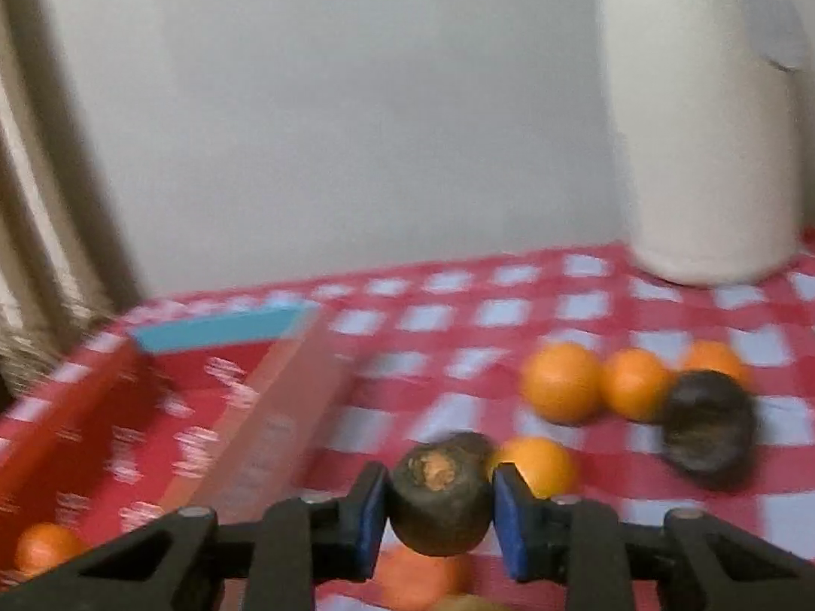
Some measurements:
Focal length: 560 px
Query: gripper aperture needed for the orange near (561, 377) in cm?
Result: 3.7
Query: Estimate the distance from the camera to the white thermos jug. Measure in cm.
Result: 25.5
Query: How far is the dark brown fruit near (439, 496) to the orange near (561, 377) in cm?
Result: 14.3
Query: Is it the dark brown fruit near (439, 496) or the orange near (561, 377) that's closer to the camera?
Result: dark brown fruit
